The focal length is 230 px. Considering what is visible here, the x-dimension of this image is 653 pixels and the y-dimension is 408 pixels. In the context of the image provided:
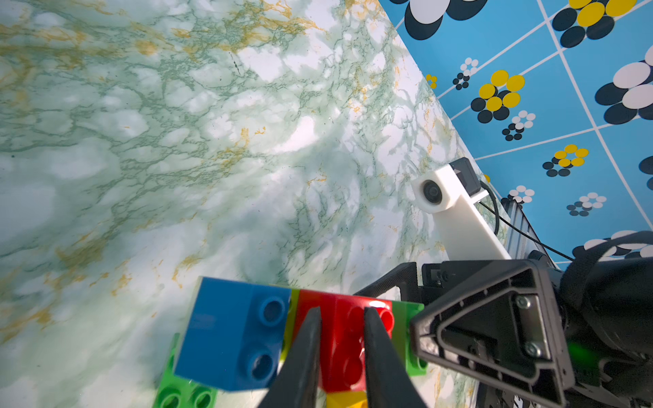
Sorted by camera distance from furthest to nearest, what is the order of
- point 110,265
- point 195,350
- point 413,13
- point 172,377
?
point 413,13, point 110,265, point 172,377, point 195,350

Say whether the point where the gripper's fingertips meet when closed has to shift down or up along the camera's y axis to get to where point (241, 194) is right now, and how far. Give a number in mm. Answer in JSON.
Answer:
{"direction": "up", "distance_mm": 49}

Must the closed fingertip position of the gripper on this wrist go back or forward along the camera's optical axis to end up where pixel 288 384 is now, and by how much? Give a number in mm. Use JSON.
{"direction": "back", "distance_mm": 37}

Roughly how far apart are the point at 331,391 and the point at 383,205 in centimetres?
23.0

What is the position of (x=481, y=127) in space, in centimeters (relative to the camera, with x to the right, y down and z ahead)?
(31.3, -13.1, 49.7)

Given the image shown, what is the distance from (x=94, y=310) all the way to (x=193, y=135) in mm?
131

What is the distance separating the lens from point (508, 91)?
43.8 centimetres

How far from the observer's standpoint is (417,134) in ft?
1.26

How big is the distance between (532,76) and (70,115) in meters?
0.61

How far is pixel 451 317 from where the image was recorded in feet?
0.39

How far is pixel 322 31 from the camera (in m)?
0.32

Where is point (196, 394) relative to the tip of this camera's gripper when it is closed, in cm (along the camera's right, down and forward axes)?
(-8.0, 5.8, 3.5)

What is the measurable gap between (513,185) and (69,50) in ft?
2.32

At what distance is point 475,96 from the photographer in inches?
18.54

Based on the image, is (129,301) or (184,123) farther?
(184,123)

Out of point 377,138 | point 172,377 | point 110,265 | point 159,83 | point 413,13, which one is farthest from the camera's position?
point 413,13

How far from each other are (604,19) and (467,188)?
400 mm

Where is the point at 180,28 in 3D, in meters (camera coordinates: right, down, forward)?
(-0.148, -0.144, 0.214)

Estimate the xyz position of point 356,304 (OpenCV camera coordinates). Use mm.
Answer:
(9, 46, 100)

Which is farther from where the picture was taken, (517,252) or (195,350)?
(517,252)

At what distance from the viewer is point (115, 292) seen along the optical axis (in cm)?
15.1

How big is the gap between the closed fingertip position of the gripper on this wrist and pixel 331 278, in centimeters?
14.5

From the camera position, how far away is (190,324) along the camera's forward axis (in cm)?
9.0

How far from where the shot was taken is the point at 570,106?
0.40 m

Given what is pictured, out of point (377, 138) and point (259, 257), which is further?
point (377, 138)

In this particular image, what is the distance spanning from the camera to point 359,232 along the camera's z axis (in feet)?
0.89

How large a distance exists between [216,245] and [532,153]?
588 mm
